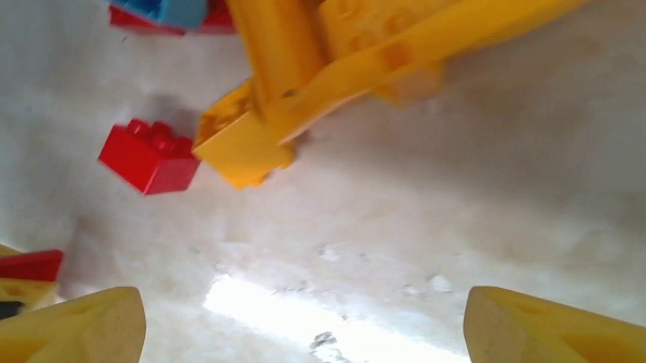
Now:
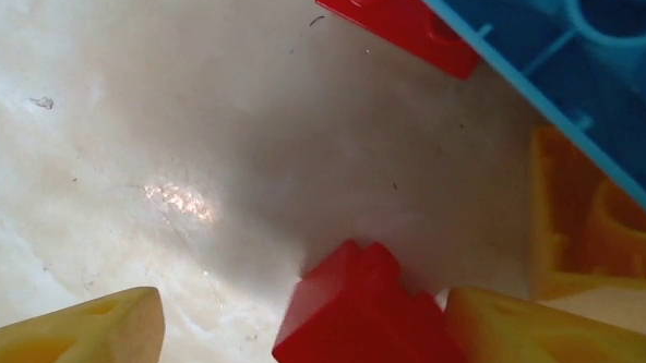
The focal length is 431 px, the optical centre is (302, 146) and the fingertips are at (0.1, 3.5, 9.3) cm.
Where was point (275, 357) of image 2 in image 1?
[101, 160]
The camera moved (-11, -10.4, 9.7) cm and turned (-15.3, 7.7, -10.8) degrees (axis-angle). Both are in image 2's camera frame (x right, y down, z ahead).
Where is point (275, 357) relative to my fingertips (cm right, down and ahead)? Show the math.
Match in image 1: (101, 160)
Lens distortion: small
Without the rotation = (101, 160) rotated by (15.3, -7.7, 10.8) degrees = (28, -9)
Parallax in y = -9 − 357 = -366 px
Pixels from centre = -9 − 146 = -155 px
Depth = (focal length × move down − pixels from centre × move ahead) / parallax = (431 × (-10.4) − (-155) × 9.7) / (-366) = (-4482.4 − (-1503.5)) / (-366) = -2978.9 / (-366) = 8.1 cm
Right of the camera = (x − centre x) × depth / focal length = (275 − 302) × 8.1 / 431 = -0.5 cm
Down from the camera = (y − centre y) × depth / focal length = (357 − 146) × 8.1 / 431 = 4.0 cm
Offset = (right, down, depth) − fingertips = (-0.5, 4.0, 8.1) − (0.1, 3.5, 9.3) = (-0.6, 0.5, -1.2) cm
Would closing now pinch that exact spot? yes
